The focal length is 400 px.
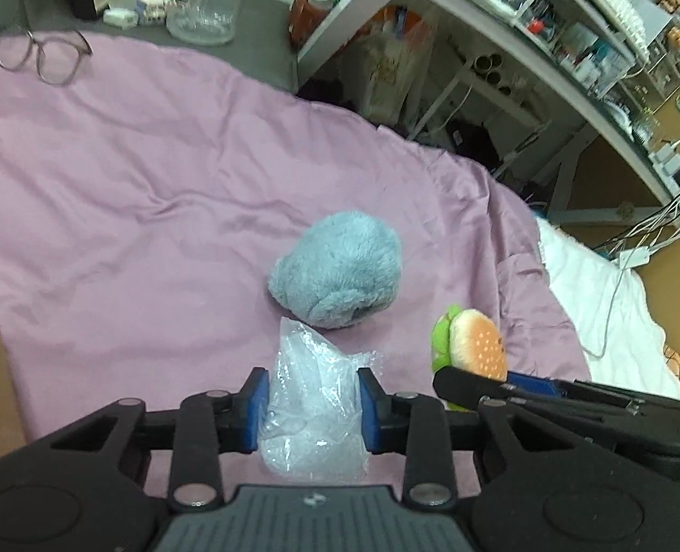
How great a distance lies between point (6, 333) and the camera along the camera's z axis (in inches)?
7.55

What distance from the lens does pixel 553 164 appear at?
3.846 feet

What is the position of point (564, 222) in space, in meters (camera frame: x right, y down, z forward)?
(0.698, -0.168, 1.102)

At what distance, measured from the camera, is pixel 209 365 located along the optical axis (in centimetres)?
25.4

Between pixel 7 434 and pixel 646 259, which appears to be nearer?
pixel 7 434

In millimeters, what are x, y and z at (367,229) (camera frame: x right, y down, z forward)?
(19, -31, 271)

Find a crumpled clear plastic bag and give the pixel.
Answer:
(311, 407)

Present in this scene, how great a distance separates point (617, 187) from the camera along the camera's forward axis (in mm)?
948

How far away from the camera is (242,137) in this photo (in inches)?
14.92

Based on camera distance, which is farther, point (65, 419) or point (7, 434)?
point (65, 419)

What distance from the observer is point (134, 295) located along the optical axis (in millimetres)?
255

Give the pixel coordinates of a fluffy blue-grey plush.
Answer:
(336, 275)

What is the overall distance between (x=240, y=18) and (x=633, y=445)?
805 mm

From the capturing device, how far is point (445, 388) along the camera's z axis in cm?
19.6

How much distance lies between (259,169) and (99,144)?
15.5cm

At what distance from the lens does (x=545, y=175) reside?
119.1 cm

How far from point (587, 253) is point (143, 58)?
2.721ft

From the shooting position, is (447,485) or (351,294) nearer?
(447,485)

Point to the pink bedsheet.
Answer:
(101, 190)

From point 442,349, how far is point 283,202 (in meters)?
0.219
